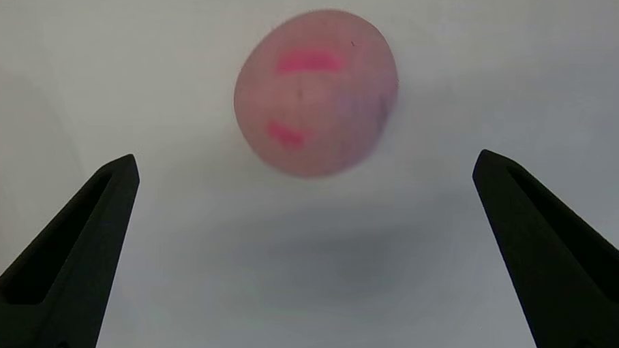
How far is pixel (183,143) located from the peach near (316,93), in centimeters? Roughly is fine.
It comes to 7 cm.
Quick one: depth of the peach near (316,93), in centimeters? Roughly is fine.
It's roughly 21 cm from the lens.
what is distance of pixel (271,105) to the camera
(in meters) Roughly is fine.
Somewhere near 0.21 m.
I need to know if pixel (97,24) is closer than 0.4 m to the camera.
yes
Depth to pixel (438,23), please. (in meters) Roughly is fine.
It's about 0.22 m away.
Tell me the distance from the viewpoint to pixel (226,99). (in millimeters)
That's 216 mm.
